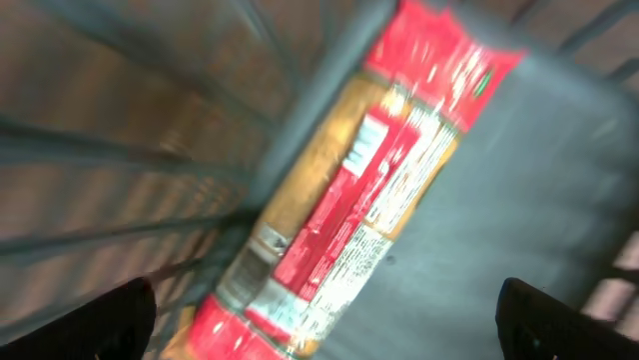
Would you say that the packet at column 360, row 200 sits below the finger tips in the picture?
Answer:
no
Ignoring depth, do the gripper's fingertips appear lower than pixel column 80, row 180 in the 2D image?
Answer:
yes
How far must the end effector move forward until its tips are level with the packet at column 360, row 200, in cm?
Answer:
~10.2 cm
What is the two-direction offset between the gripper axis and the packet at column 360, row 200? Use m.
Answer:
0.025 m right; 0.026 m down
